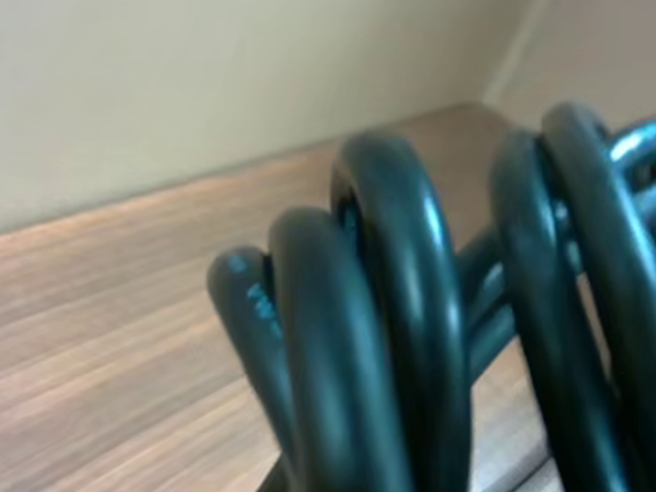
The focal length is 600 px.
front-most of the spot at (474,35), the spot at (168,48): the spot at (168,48)
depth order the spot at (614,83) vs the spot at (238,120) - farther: the spot at (614,83)
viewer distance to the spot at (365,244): 7.5 cm
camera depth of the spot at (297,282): 6.9 cm
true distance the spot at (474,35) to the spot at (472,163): 18.9 cm
